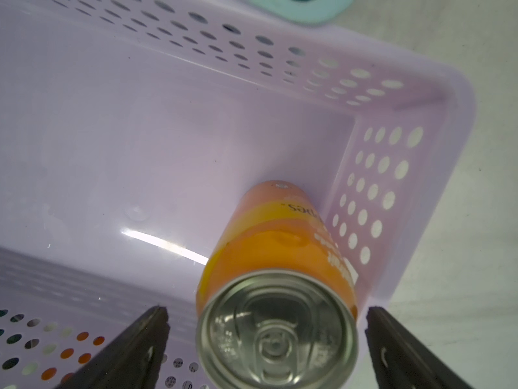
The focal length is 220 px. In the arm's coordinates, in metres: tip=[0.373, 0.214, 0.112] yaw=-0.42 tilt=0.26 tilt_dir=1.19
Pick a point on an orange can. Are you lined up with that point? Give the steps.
Orange can: at (277, 242)
Going straight down, the gripper lands at: (269, 318)
Offset right in the image ~ 0.003 m
Offset up in the image ~ 0.037 m
Image right, in the arm's axes = (cos(yaw), sin(yaw)) = (cos(-0.42), sin(-0.42)) = (0.913, -0.408)
Image up, in the arm's axes = (-sin(yaw), cos(yaw)) = (0.408, 0.913)
Move = offset right * image right + offset up * image up = 0.003 * (0.913, -0.408) + 0.037 * (0.408, 0.913) = (0.018, 0.033) m
New position = tip + move = (0.373, 0.214) + (0.018, 0.033) = (0.391, 0.247) m
Distance to move = sqrt(0.018**2 + 0.033**2) = 0.038 m
Lined up (within 0.02 m)? 0.038 >= 0.02, so no
